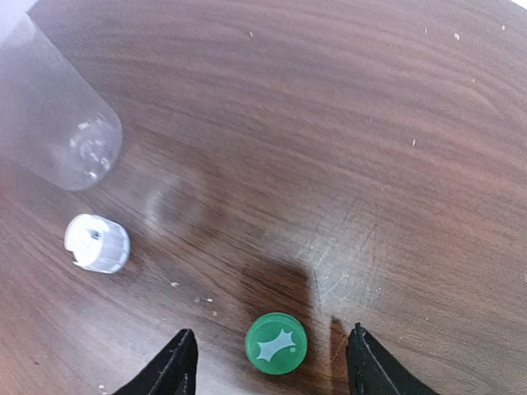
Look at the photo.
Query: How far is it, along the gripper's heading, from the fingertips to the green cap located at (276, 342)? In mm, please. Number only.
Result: 14
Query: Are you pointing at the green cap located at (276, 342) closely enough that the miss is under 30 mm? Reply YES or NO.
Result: YES.
